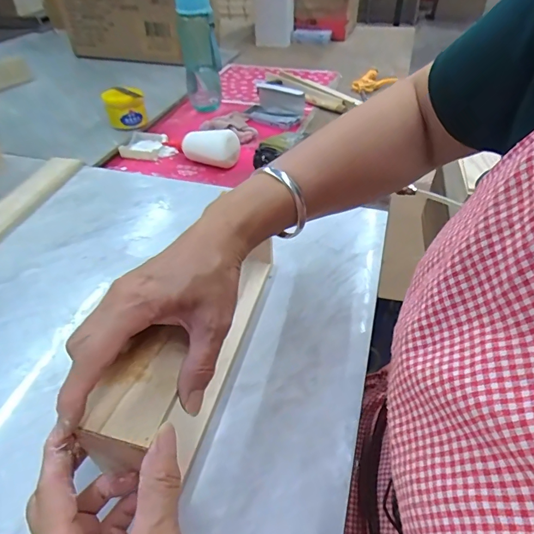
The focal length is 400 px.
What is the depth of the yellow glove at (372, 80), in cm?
99.9
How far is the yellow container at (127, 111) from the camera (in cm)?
79.7
